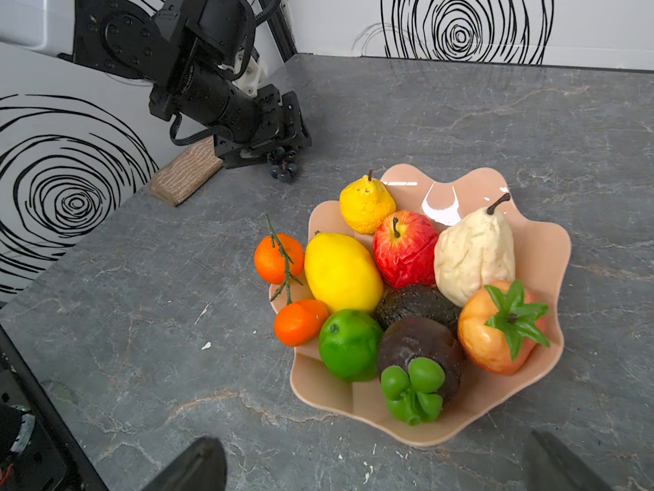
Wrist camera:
Looking at this image, which object is farther from the gripper's fingertips: the small yellow fruit near x=365, y=200 or the fruit bowl near x=442, y=202? -> The fruit bowl
The green calyx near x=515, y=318 is the target. Which way does the big lemon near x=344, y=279 have to move in the image to reach it, right or left? -> Right
Does the fruit bowl near x=442, y=202 need to move down or up in the image so that it reaches the big lemon? -> Down
